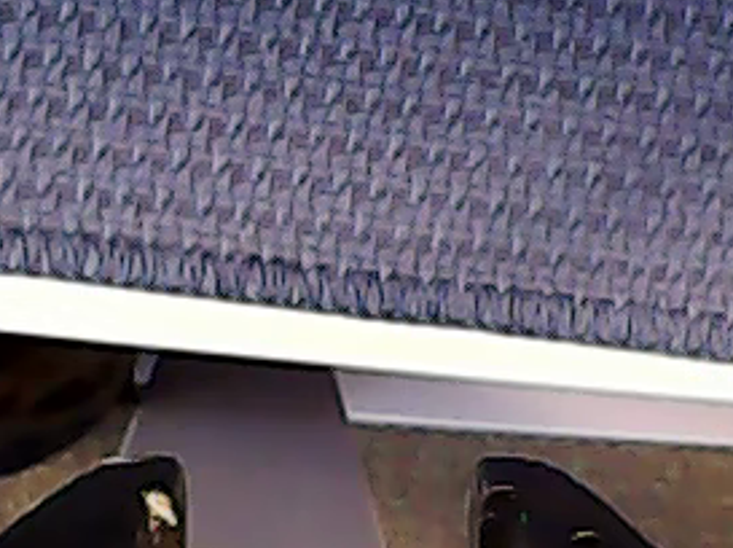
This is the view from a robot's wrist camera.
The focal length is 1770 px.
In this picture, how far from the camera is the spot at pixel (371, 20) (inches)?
Approx. 11.2 inches
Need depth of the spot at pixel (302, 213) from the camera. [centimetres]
Approx. 29.0 centimetres
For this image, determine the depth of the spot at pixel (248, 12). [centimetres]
Approx. 28.3 centimetres
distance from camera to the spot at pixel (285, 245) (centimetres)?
Approx. 29.2 centimetres
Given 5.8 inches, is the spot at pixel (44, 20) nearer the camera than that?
No
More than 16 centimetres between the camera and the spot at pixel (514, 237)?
Yes
